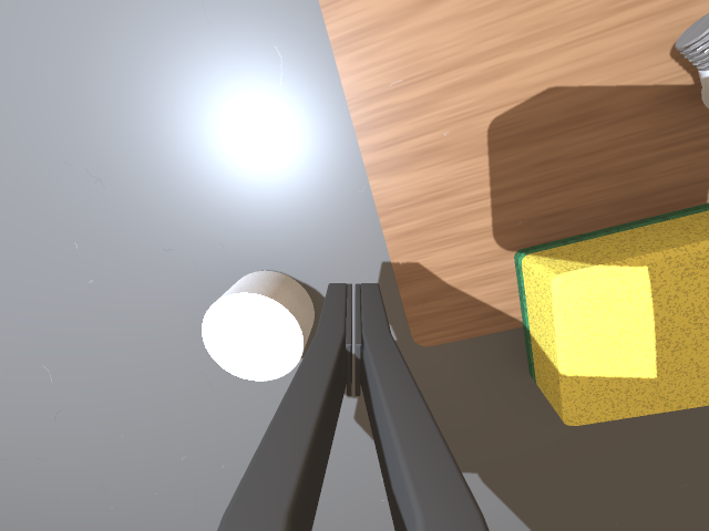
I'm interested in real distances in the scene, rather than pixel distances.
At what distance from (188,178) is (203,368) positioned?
0.10 m

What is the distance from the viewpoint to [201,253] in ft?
0.46

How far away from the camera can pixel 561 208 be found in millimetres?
123

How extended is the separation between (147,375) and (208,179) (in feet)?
0.39

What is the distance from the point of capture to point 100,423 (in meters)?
0.18

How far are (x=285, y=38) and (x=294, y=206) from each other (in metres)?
0.06

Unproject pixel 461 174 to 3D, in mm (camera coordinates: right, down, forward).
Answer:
(43, -37, 120)

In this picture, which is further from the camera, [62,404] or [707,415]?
[62,404]

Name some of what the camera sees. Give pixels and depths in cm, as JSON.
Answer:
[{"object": "cylinder", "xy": [259, 326], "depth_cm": 12.2}, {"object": "sponge", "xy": [619, 318], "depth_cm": 10.3}]

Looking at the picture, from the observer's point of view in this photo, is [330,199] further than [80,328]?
No

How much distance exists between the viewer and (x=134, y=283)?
0.15 metres

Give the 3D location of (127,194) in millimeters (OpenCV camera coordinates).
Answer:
(-100, -31, 133)

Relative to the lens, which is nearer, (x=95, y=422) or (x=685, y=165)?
(x=685, y=165)

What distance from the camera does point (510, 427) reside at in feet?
0.54

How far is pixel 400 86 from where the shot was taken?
4.38 inches

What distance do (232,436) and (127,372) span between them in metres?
0.07

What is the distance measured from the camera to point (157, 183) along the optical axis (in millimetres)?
130

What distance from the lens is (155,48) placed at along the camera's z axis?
0.11 meters
